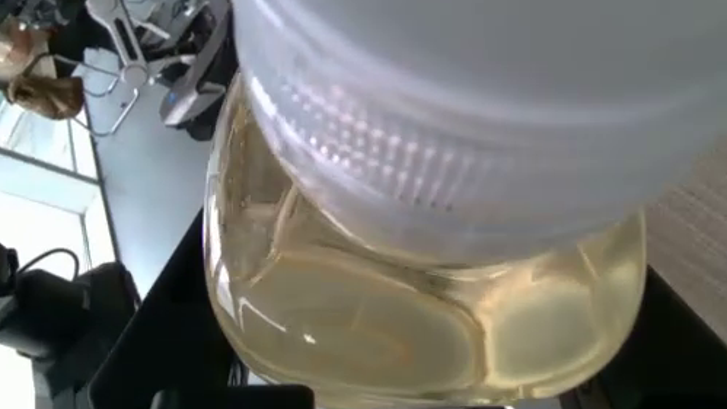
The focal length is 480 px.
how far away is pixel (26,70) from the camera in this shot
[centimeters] 255.8 centimeters
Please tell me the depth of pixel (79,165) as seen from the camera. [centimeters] 289.6 centimeters
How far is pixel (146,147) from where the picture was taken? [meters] 2.553 meters
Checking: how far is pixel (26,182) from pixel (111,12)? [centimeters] 134.6 centimeters
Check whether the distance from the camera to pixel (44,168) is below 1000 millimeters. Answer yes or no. no
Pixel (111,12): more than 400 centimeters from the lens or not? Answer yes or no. no
